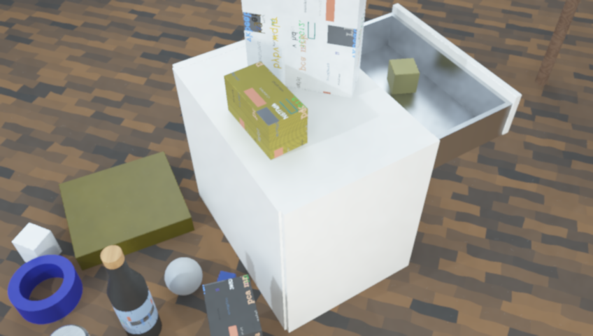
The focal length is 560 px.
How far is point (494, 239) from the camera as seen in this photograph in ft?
3.593

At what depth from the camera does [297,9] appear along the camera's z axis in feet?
2.584

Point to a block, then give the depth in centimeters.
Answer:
[403, 75], 100.8 centimeters

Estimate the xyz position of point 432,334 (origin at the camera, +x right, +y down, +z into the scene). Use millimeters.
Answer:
(234, 287, 962)

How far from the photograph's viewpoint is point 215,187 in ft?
3.299

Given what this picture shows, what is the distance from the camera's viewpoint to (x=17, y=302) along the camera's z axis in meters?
0.957

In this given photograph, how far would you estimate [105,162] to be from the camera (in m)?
1.243

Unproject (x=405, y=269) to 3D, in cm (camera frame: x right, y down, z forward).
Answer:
(20.4, 19.0, 105.1)

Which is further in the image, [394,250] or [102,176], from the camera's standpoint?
[102,176]

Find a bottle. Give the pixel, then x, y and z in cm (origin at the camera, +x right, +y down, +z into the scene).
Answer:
(130,295), at (-25.2, 19.4, 84.9)

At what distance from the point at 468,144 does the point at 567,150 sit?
46.0 centimetres

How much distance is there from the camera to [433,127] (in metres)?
0.979

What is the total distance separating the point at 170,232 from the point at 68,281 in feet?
0.659

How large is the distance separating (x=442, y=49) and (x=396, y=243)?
361 mm

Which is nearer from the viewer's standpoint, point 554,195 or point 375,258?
point 375,258

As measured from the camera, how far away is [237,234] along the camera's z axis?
1003mm

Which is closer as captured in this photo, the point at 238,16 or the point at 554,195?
the point at 554,195

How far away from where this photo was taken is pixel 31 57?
1.507 m

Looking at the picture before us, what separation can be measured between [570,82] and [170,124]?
1004mm
